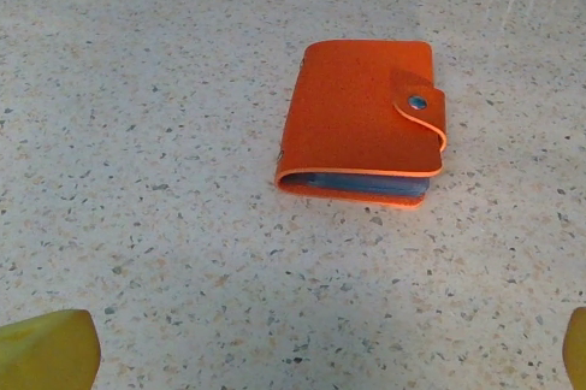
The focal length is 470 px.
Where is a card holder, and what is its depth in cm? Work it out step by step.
Pixel: (360, 120)
Endpoints: (288, 108), (446, 129)
Apparent span = √((446 - 288)² + (129 - 108)²) = 159 px
Real span ≈ 8.0 cm
Depth = focal length · real span / apparent span = 470 · 8.0 / 159 = 23.6 cm
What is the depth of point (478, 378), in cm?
16.8
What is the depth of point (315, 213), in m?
0.215
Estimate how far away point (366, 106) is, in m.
0.241
